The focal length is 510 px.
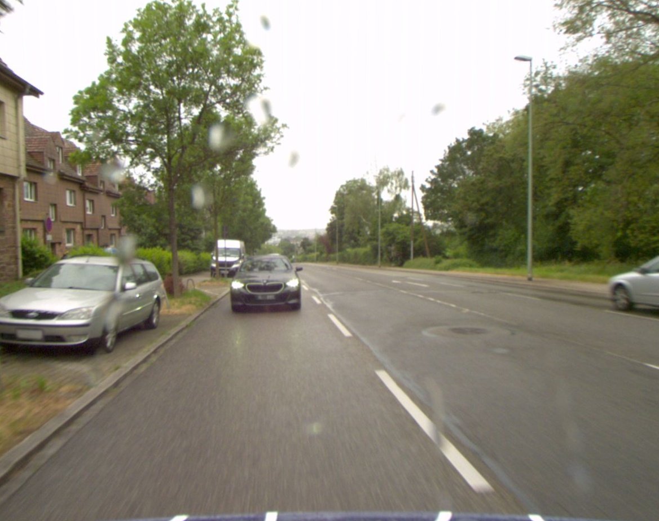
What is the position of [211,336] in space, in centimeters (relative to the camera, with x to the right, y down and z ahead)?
(-246, 155, 1020)

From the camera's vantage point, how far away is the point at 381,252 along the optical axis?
58.8m

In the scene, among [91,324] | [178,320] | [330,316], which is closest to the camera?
[91,324]

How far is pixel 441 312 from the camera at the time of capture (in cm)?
1336

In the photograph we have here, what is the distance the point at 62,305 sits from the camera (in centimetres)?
725

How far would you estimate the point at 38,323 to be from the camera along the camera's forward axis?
6.75 m

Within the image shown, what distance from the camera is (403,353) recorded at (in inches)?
335

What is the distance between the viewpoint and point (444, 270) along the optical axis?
134 feet

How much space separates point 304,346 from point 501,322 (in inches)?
194

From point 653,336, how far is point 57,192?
3092cm

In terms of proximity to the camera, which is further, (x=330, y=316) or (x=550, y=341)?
(x=330, y=316)

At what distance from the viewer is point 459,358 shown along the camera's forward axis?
800 centimetres

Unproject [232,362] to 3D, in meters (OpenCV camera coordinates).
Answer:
(-1.53, 1.56, 7.70)

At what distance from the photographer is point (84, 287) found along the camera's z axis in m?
8.42

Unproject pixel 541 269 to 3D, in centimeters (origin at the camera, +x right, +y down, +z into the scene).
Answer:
(1276, 56, 3336)

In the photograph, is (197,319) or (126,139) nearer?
(197,319)

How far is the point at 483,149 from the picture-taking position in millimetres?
53923

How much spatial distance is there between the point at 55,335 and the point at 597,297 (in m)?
17.7

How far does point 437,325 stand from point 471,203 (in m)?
36.5

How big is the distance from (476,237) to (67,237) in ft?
110

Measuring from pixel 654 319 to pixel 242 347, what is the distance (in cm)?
916

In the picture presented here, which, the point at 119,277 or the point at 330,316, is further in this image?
the point at 330,316

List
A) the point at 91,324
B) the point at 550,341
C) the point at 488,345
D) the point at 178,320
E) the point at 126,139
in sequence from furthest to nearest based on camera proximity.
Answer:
the point at 126,139, the point at 178,320, the point at 550,341, the point at 488,345, the point at 91,324
